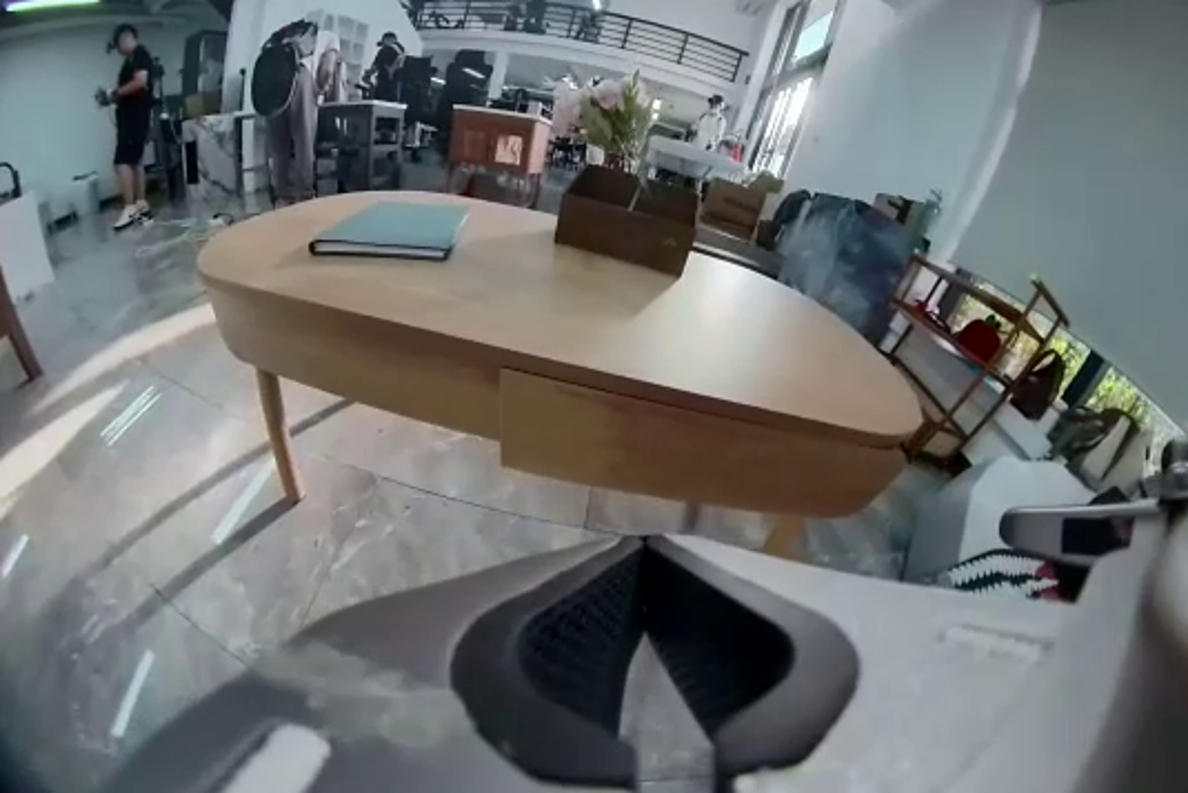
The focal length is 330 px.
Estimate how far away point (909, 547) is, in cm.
68.6
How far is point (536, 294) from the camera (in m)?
0.298
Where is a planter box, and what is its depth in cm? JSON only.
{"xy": [616, 216], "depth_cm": 42.8}
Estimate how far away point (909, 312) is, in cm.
118.7
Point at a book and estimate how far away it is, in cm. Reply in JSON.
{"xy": [389, 229], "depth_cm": 32.3}
